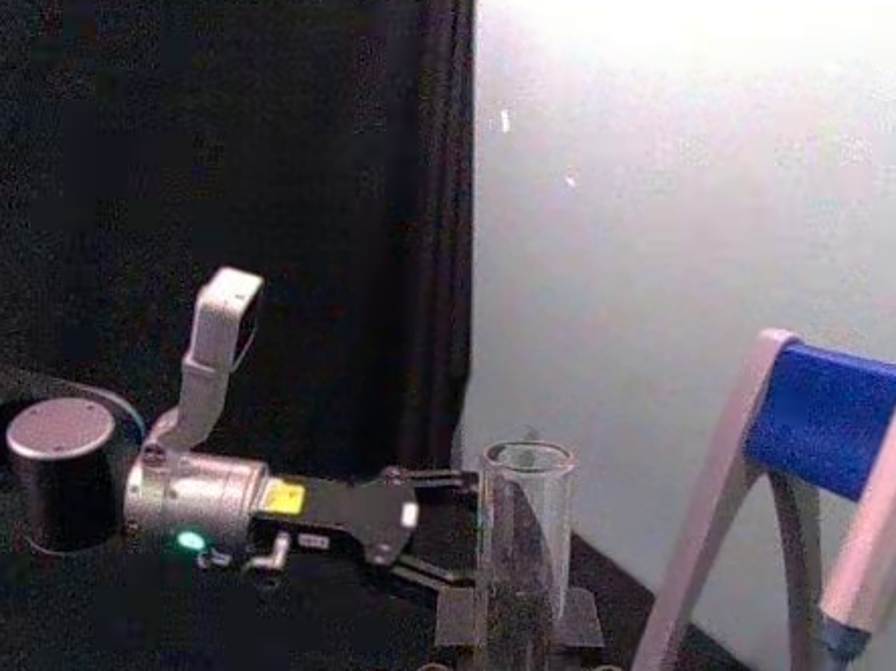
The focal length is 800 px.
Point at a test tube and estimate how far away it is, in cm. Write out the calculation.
Position in the image: (526, 480)
Opposite edges: (476, 605), (563, 609)
Size in pixels = sqrt((563 - 476)^2 + (609 - 605)^2) = 87 px
Physical size ≈ 1.5 cm
Distance = focal length * physical size / size in pixels = 800 * 1.5 / 87 = 13.8 cm
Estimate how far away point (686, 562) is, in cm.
45.7
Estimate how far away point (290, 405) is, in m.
1.075
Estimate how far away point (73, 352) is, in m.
0.930
